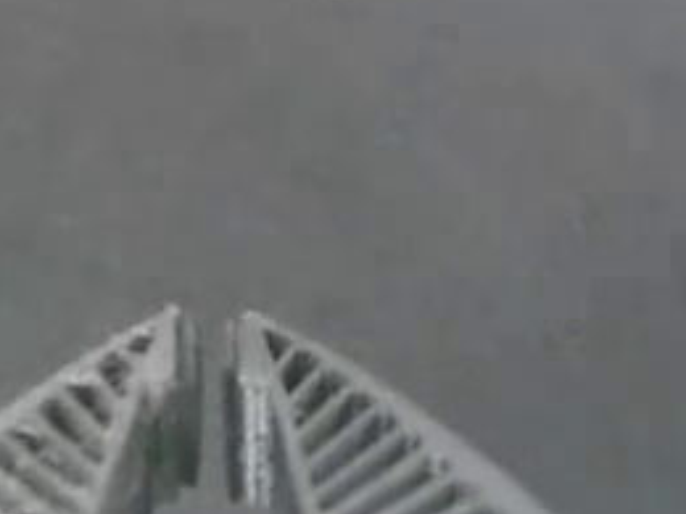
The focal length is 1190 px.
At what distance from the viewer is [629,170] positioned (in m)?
0.246

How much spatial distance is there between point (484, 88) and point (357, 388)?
14.2 centimetres

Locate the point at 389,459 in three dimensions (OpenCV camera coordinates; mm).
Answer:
(4, 18, 110)

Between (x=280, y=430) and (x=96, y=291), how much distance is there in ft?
0.347

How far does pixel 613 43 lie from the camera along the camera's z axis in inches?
10.20

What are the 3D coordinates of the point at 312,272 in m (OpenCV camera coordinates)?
(-0.006, 0.003, 0.222)

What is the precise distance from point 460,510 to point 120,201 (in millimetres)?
133

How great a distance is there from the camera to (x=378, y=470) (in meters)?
0.109

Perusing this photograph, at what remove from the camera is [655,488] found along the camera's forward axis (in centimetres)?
21.9

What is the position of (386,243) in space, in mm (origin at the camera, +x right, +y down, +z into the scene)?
(8, -3, 228)

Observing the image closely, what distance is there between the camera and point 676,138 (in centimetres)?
25.1

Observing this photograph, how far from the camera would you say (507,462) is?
215mm

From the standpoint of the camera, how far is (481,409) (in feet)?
0.714

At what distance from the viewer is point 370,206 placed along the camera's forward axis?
23.1 cm

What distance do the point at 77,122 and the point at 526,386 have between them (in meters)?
0.097

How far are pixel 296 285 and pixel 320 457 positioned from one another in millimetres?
112

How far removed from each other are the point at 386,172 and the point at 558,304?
0.041 meters

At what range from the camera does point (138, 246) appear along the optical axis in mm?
218
